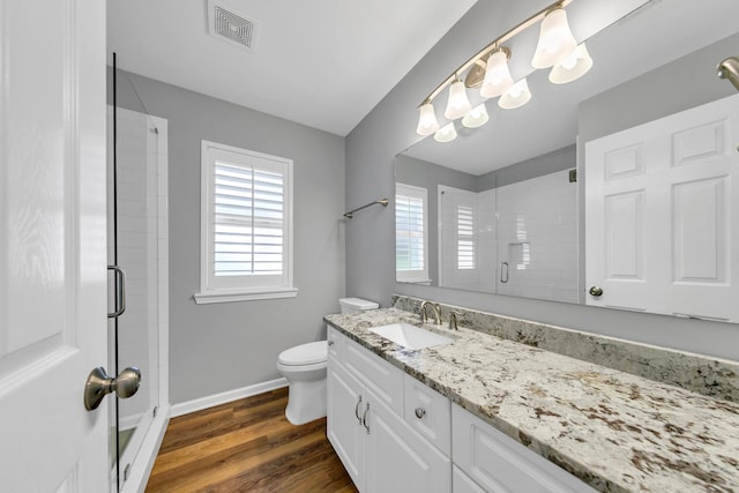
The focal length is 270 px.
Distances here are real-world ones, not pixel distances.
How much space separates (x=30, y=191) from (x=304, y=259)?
2.19 metres

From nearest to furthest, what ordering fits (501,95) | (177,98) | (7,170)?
(7,170) → (501,95) → (177,98)

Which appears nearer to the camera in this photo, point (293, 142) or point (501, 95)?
point (501, 95)

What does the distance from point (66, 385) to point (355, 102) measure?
7.53 ft

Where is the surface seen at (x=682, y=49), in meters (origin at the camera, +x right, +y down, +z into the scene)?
(0.91, -0.57, 0.78)

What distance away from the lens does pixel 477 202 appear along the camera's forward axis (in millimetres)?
1419

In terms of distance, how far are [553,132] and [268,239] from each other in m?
2.08

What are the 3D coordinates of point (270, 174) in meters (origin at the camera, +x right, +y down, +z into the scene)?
(-0.87, -0.63, 2.36)

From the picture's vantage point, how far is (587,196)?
38.5 inches

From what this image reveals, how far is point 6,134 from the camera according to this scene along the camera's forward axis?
30 cm

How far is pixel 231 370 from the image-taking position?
2.16 m

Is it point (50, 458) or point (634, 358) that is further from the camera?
point (634, 358)

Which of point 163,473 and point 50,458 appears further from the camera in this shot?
point 163,473

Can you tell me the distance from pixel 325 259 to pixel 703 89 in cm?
239

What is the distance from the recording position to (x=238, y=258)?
2.20 m

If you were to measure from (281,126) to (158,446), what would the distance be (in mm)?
2457

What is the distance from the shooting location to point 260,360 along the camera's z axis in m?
2.27

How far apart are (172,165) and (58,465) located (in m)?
2.12

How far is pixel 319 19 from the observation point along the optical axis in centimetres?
148

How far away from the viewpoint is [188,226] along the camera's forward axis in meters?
2.03

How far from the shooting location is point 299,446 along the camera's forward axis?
1.64 m

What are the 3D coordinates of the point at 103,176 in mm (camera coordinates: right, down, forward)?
(-534, -141, 540)

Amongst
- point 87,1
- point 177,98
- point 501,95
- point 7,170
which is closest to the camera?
point 7,170
